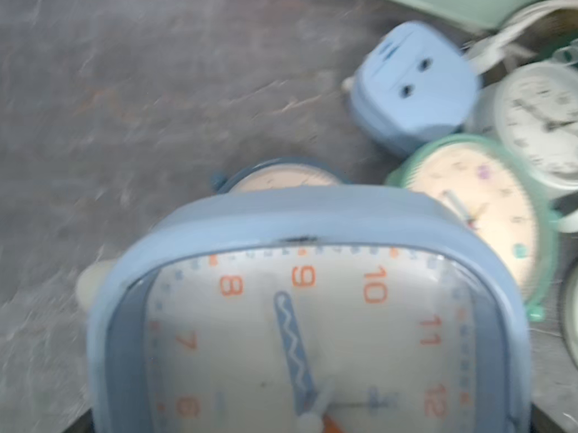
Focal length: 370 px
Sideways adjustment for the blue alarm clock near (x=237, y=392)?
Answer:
1.7 centimetres to the left
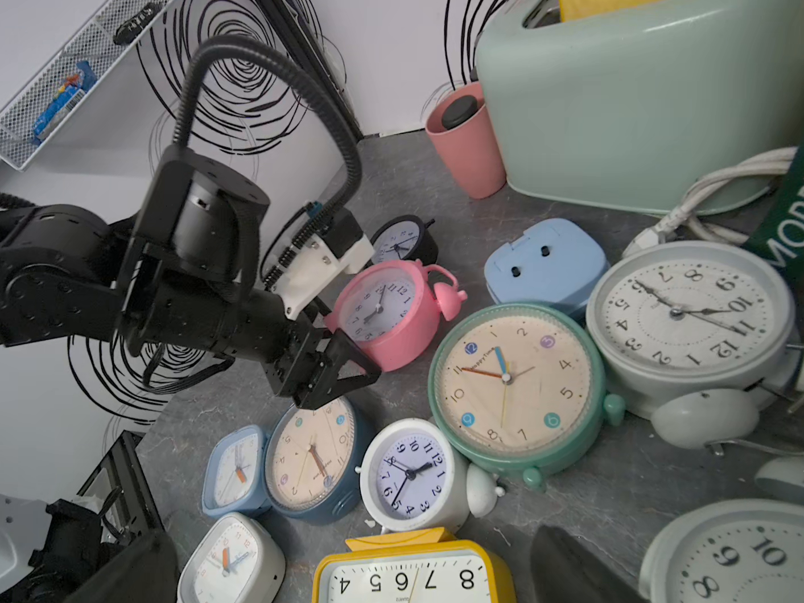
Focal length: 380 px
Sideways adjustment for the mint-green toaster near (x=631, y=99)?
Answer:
19.9 centimetres to the right
